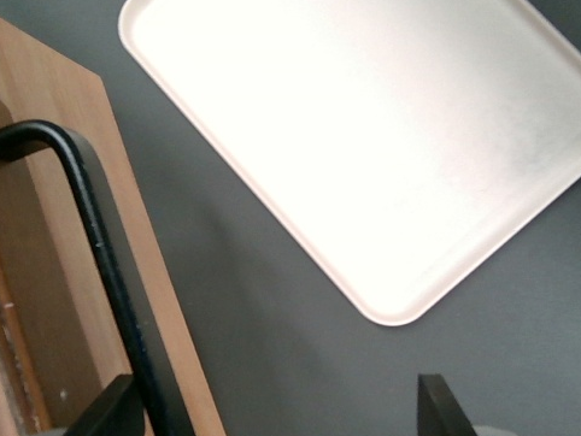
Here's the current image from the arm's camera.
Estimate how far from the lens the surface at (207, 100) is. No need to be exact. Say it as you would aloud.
Four hundred eighteen millimetres.
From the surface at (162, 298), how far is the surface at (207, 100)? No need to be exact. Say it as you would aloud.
Two hundred eleven millimetres.
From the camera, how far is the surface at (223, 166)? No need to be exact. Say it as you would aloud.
Four hundred eighteen millimetres.
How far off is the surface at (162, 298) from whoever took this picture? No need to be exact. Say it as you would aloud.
Two hundred seventy-one millimetres.
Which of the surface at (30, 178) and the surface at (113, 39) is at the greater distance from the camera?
The surface at (113, 39).
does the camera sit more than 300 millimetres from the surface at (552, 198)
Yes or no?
Yes.
